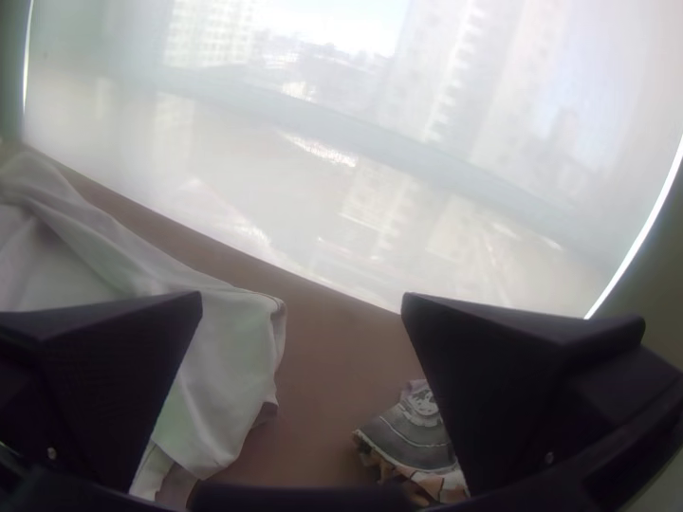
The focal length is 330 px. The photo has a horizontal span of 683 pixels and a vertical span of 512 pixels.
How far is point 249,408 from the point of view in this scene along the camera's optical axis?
10.29 inches

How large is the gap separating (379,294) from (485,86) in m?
0.48

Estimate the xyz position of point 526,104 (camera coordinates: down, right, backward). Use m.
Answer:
(-0.251, 0.335, -0.463)

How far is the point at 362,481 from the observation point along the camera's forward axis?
10.59 inches

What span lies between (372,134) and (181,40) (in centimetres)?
45.5

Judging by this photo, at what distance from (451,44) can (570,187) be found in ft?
1.16

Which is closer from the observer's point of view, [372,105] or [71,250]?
[71,250]

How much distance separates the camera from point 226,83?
0.56m

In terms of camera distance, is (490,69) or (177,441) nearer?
(177,441)

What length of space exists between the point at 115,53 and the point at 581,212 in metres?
1.13

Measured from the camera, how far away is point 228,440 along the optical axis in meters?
0.23

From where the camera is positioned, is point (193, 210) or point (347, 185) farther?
point (193, 210)

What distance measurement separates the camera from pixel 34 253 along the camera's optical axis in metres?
0.31

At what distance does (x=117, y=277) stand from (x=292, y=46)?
1.580ft

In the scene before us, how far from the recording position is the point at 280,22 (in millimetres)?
473

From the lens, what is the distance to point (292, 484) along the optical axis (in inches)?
9.76

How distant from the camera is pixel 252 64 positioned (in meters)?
0.53

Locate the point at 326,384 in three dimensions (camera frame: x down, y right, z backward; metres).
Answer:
(0.148, -0.014, -0.354)

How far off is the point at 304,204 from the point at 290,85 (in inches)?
9.51

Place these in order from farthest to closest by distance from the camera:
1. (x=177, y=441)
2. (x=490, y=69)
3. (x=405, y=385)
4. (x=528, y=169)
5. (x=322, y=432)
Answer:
(x=528, y=169)
(x=490, y=69)
(x=405, y=385)
(x=322, y=432)
(x=177, y=441)

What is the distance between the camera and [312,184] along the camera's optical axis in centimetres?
63.6

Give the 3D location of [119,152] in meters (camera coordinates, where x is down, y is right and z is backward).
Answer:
(-0.267, -0.592, -0.696)

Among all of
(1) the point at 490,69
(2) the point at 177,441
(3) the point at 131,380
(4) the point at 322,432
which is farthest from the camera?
(1) the point at 490,69
